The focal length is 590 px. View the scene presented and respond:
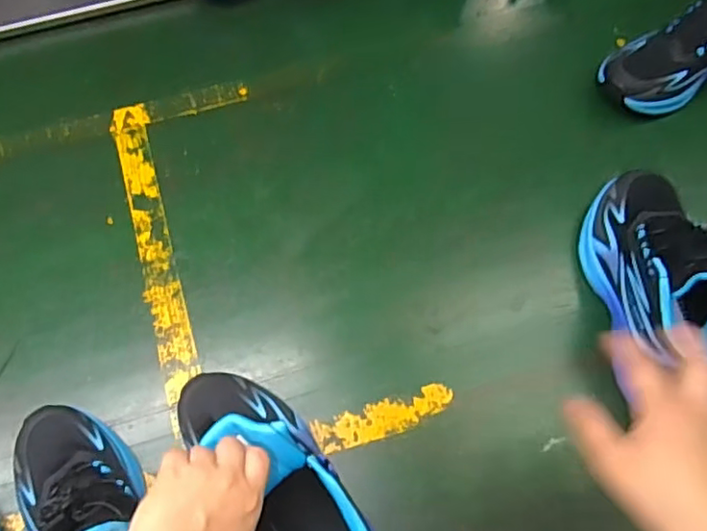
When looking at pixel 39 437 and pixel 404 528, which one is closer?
pixel 39 437

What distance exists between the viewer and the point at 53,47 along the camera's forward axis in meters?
0.73

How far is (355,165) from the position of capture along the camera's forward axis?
0.66m

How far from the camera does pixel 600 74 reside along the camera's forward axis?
69.1cm

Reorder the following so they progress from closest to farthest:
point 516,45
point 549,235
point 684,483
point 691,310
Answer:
point 684,483, point 691,310, point 549,235, point 516,45

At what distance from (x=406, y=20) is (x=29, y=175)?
1.636ft

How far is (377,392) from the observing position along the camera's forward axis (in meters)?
0.55

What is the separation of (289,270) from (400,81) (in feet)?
0.92

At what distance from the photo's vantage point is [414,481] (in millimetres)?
527

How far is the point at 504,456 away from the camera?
1.734 ft

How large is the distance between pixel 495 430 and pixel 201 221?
347mm

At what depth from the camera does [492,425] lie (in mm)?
543

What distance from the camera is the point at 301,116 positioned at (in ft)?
2.23

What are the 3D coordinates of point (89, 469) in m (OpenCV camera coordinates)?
(-0.199, 0.153, 0.425)

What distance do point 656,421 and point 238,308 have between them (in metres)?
0.35

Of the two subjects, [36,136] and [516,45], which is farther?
[516,45]

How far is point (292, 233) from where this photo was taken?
60.8cm

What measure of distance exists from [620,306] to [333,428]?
10.85 inches

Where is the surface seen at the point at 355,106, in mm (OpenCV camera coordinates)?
(-1, -187, 693)

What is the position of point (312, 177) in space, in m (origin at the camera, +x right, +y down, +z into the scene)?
(-0.048, -0.097, 0.643)

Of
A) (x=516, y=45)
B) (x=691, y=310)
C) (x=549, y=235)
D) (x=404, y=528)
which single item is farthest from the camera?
(x=516, y=45)

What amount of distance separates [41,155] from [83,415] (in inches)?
12.95
